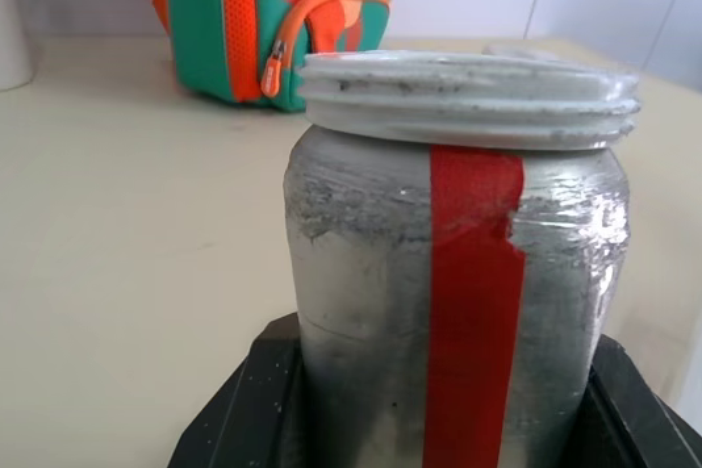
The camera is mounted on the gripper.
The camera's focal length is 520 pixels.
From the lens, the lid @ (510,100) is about 5.8 centimeters away.
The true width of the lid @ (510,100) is 1.1 centimeters.
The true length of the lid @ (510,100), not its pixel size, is 4.1 centimeters.
